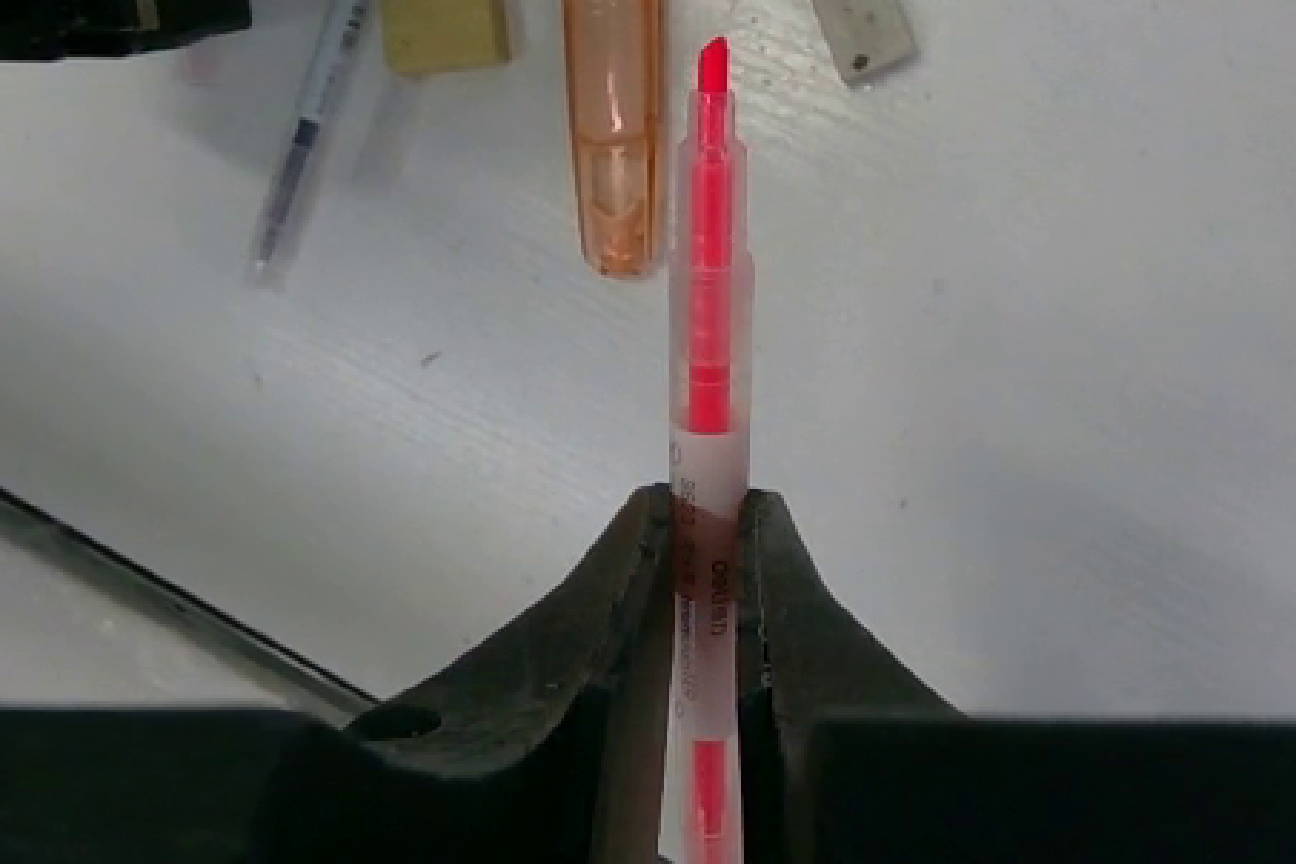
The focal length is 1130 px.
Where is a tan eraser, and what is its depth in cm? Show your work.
Position in the image: (444, 21)
Endpoints: (381, 34), (508, 17)
Size in the image = √((508 - 381)² + (34 - 17)²) = 128 px
True size ≈ 3.6 cm
Depth = focal length · true size / size in the image = 1130 · 3.6 / 128 = 31.8 cm
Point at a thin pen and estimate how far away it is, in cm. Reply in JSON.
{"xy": [341, 38], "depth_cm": 32.5}
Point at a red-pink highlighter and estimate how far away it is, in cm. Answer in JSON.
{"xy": [713, 267], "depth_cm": 13.8}
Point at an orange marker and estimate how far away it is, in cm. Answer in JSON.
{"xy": [616, 110], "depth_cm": 30.3}
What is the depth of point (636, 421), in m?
0.328
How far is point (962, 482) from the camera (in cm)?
31.6
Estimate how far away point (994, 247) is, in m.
0.305
